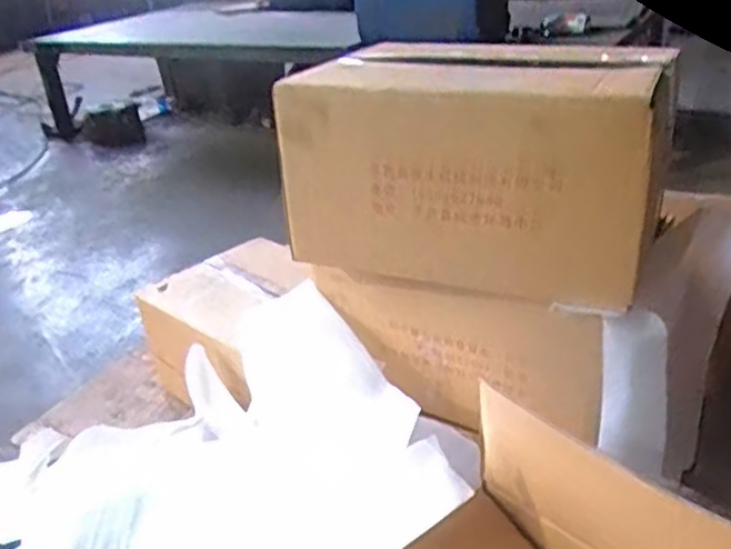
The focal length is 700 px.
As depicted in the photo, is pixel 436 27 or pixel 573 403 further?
pixel 436 27

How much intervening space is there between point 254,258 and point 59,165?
1.728m

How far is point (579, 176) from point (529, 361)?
228 millimetres

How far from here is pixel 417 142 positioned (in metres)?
0.685

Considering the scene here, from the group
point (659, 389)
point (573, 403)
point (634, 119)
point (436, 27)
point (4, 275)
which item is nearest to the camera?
point (634, 119)

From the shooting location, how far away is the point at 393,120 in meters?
0.683

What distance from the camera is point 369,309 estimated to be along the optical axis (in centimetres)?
87.3

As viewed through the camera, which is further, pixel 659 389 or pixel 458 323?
pixel 458 323

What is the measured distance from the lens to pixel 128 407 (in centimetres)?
130.1

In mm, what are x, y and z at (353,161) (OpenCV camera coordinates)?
(-12, -117, 730)

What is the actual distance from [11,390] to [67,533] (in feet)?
2.881

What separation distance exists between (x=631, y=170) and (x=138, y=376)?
105.2 cm

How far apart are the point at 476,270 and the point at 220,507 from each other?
420mm

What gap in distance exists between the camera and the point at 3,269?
2010 millimetres

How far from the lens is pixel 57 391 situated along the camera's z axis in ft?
5.195

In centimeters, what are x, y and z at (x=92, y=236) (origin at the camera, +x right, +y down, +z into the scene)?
(-85.2, -12.0, 219.8)

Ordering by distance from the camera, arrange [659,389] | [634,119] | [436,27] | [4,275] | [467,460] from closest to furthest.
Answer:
1. [634,119]
2. [659,389]
3. [467,460]
4. [4,275]
5. [436,27]

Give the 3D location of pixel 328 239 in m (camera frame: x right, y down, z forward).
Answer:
(-0.042, -0.040, 0.795)

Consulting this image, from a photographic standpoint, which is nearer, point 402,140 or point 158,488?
point 402,140

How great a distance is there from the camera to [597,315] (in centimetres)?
68.7

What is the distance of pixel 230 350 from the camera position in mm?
1053

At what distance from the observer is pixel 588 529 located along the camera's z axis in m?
0.629

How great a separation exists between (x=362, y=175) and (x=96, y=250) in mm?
1605
